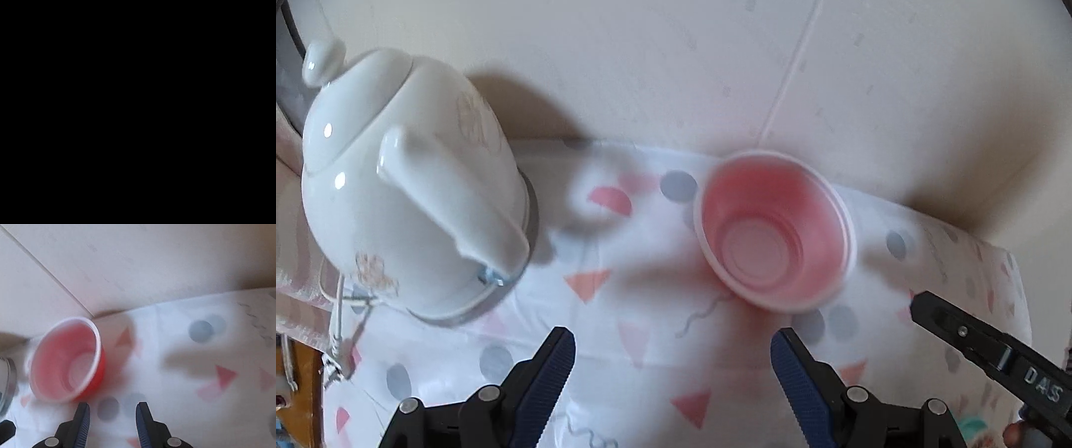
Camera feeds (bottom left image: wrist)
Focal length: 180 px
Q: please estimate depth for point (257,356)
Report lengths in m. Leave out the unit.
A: 0.182
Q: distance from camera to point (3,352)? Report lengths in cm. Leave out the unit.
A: 37.1
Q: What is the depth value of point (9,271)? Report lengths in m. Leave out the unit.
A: 0.200
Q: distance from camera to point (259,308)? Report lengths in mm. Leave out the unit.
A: 211
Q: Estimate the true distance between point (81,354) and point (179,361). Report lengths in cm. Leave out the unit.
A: 14.6
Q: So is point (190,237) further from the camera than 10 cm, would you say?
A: yes
